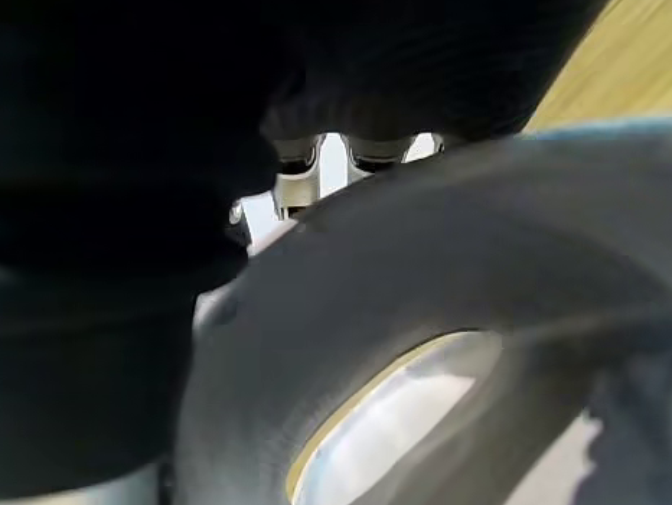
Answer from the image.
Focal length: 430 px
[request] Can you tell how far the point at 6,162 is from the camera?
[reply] 4 cm
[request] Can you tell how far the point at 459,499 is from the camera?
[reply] 12 cm
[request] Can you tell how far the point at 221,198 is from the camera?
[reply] 5 cm
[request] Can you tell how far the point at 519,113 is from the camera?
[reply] 8 cm
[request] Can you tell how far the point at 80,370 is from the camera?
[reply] 5 cm
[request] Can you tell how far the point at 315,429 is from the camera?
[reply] 12 cm
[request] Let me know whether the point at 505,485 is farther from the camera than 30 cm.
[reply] no
